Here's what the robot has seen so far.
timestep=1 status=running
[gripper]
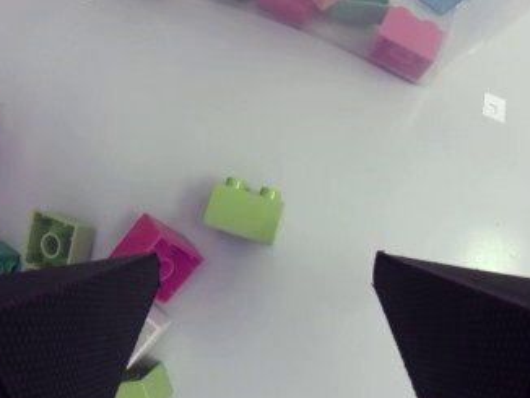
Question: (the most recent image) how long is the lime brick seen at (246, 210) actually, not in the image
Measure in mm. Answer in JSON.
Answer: {"estimate_mm": 32}

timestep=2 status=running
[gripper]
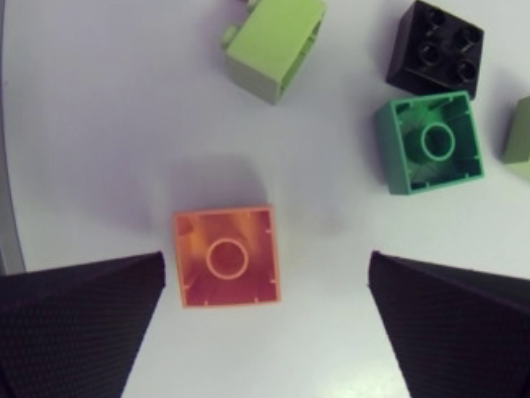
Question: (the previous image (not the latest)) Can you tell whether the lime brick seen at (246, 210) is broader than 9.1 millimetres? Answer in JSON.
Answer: {"estimate": true}

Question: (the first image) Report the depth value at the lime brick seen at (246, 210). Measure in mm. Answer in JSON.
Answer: {"estimate_mm": 154}

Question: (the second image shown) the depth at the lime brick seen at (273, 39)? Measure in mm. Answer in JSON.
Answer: {"estimate_mm": 108}

